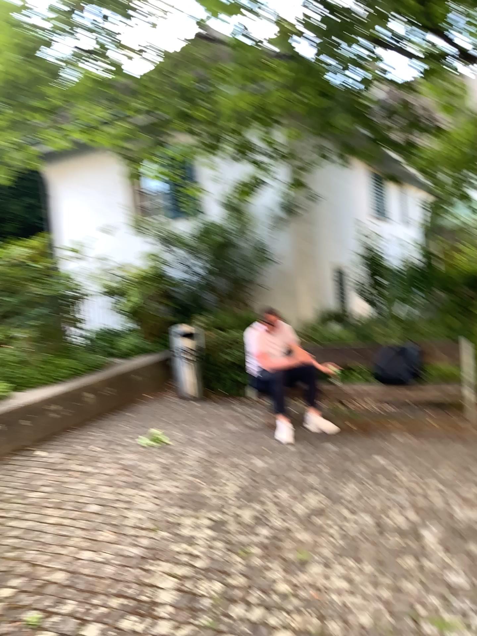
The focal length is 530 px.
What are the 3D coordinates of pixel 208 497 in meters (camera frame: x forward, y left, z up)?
(3.21, 0.17, -1.13)

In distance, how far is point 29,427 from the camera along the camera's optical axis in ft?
15.6

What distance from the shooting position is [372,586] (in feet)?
7.17

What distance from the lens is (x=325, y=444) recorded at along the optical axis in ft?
13.0

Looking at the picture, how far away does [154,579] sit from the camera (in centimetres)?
238

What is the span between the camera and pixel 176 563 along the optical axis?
2.49m

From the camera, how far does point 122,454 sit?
13.4ft

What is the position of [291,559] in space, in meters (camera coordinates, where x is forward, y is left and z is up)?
(2.44, -0.25, -1.15)

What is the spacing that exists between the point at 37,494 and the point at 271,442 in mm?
1717

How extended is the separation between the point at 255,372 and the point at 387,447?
138cm

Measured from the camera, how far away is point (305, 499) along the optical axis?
3062 mm

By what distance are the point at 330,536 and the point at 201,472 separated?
1234 millimetres

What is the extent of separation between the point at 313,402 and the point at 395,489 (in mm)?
1768

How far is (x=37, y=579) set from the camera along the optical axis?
246 centimetres

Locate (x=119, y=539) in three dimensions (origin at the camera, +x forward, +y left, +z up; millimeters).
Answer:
(2773, 620, -1197)

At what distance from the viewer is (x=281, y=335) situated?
4840 mm
